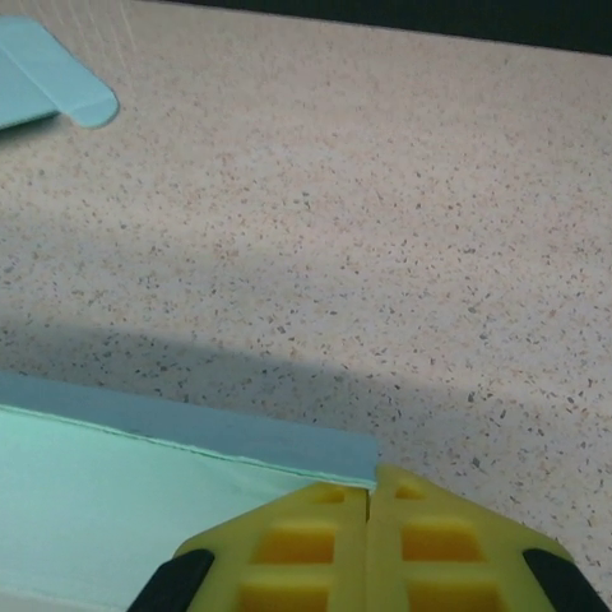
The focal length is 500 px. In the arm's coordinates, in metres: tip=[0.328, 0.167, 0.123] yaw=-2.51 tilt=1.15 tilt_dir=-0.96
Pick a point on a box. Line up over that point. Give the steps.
Box: at (100, 497)
Going straight down, the gripper lands at: (347, 604)
Gap right in the image: about -0.059 m
Gap up in the image: about 0.006 m
Image right, in the arm's axes = (cos(yaw), sin(yaw)) = (cos(-2.51), sin(-2.51)) = (-0.807, -0.590)
Image up, in the arm's axes = (-sin(yaw), cos(yaw)) = (0.590, -0.807)
Move = gap right * image right + gap up * image up = -0.059 * (-0.807, -0.590) + 0.006 * (0.590, -0.807) = (0.051, 0.030) m
Target = tip + move = (0.328, 0.167) + (0.051, 0.030) = (0.379, 0.197) m
Distance to move = sqrt(0.051^2 + 0.030^2) = 0.059 m
Lined up already (within 0.02 m)? 0.059 >= 0.02, so no
